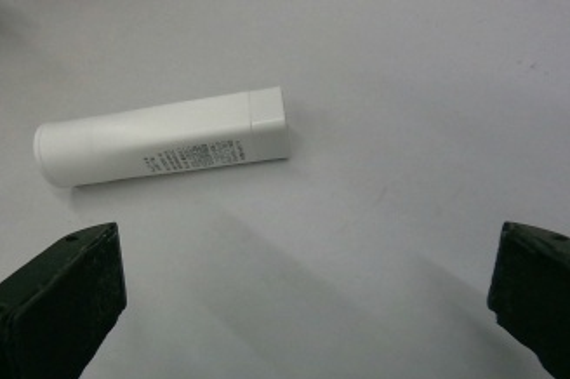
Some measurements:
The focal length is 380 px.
**How big is the white printed tube along its longest side (centimetres)?**
Approx. 8.8 cm

**Check whether the white printed tube measures more than 1 cm from side to side. Write 1 for yes and 0 for no.**
1

**How far into the scene is the white printed tube, counting from the camera (centimetres)?**
Approx. 12.8 cm

